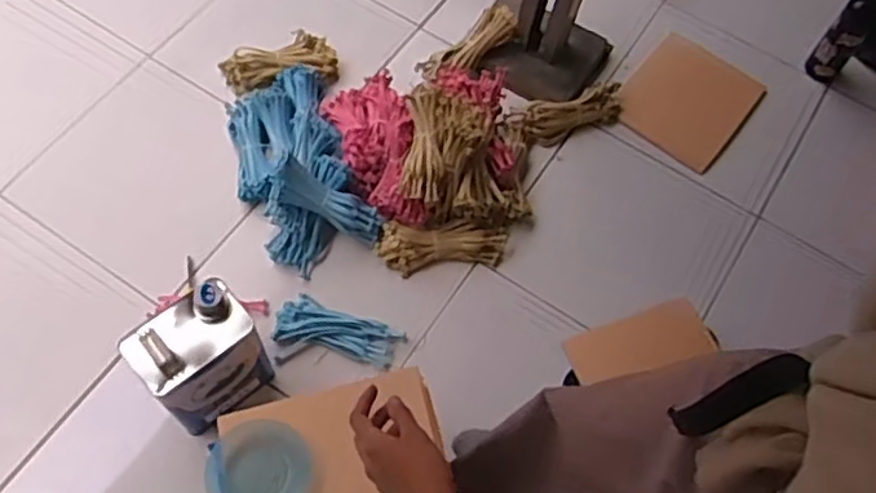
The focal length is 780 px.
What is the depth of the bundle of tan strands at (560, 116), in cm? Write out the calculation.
Edge pixels: (499, 125), (618, 97)
Physical span ≈ 23.9 cm
Apparent span = √((618 − 499)² + (125 − 97)²) = 122 px
Distance = focal length × physical span ÷ apparent span = 780 × 23.9 ÷ 122 = 152.8 cm
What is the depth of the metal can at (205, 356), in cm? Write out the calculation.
Edge pixels: (151, 394), (251, 316)
Physical span ≈ 19.2 cm
Apparent span = √((251 − 151)² + (394 − 316)²) = 127 px
Distance = focal length × physical span ÷ apparent span = 780 × 19.2 ÷ 127 = 117.9 cm
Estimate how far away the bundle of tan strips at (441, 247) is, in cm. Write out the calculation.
Edge pixels: (374, 247), (504, 249)
Physical span ≈ 23.3 cm
Apparent span = √((504 − 374)² + (249 − 247)²) = 130 px
Distance = focal length × physical span ÷ apparent span = 780 × 23.3 ÷ 130 = 139.8 cm
